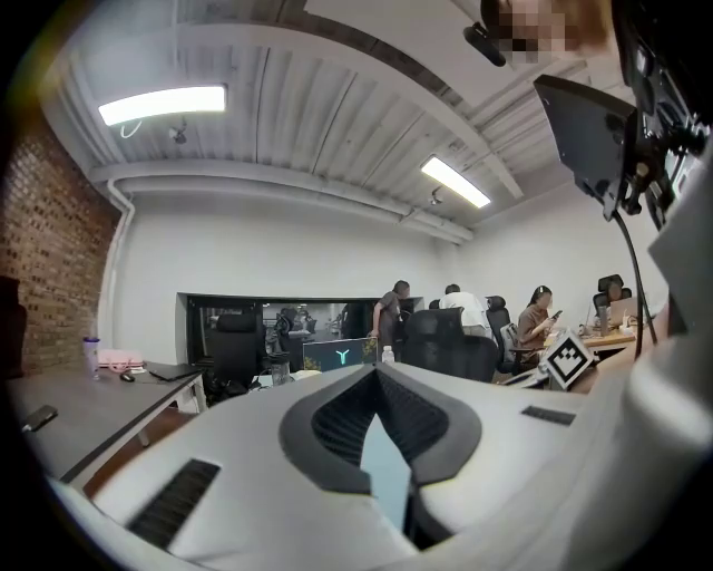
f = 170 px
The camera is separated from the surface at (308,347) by 69 cm.
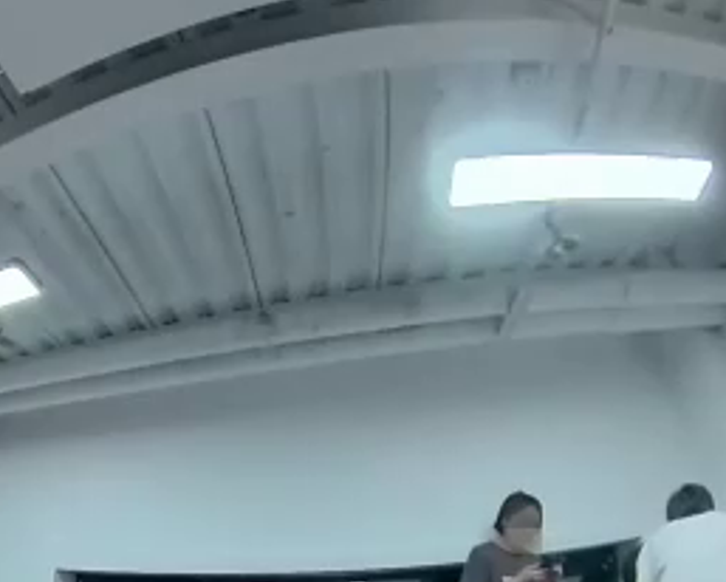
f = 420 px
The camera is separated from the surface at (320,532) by 210 cm.
